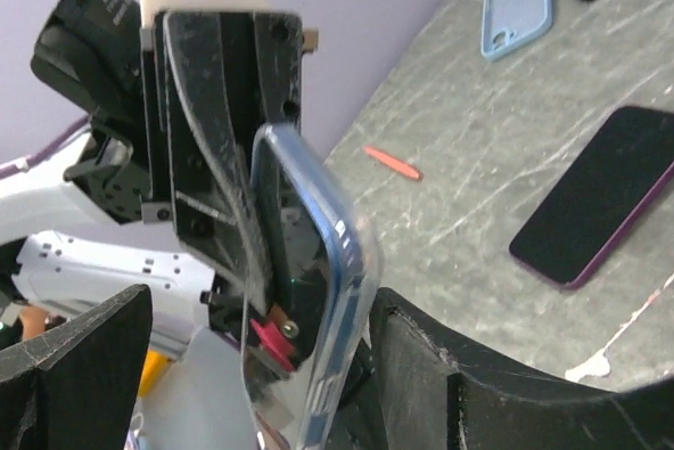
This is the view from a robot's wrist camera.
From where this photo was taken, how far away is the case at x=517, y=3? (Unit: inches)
21.9 inches.

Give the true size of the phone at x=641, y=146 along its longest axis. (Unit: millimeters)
144 millimeters.

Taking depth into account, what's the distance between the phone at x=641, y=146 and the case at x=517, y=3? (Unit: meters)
0.281 meters.

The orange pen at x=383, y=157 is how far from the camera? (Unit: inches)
24.7 inches.

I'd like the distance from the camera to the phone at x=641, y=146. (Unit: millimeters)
357 millimeters.

